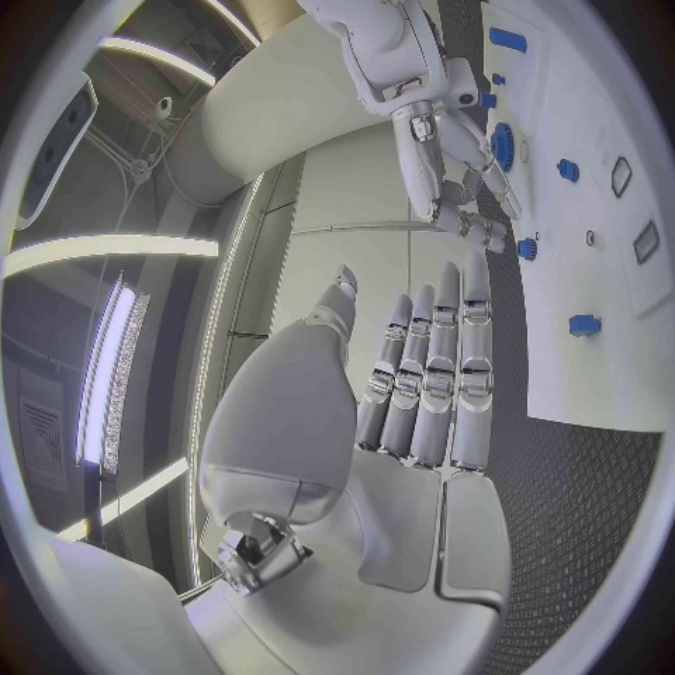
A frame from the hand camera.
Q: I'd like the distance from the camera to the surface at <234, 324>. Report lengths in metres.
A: About 1.58 meters
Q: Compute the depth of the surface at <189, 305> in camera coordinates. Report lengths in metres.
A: About 1.47 meters
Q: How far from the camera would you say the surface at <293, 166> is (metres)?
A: About 1.66 meters
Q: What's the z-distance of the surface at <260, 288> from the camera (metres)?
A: About 1.51 meters
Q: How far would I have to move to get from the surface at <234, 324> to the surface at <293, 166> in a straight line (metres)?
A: About 1.42 meters
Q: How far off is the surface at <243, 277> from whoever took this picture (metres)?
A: About 1.59 meters
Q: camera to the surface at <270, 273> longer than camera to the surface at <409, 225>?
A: Yes
